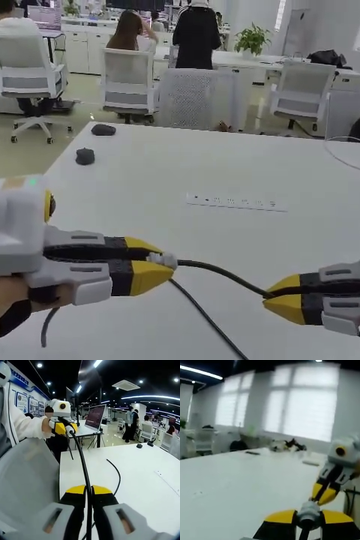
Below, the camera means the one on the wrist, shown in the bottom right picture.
What's the distance from my viewpoint to the gland @ 309,514? Measure in cm.
9.3 cm.
Point 247,478 and point 271,455: which is further from the camera?
Point 271,455.
If I drew a straight line from the gland @ 309,514 to point 297,422, how long would it be? Measure in cm.
259.6 cm.
farther from camera: point 250,487 than point 295,468?
No.
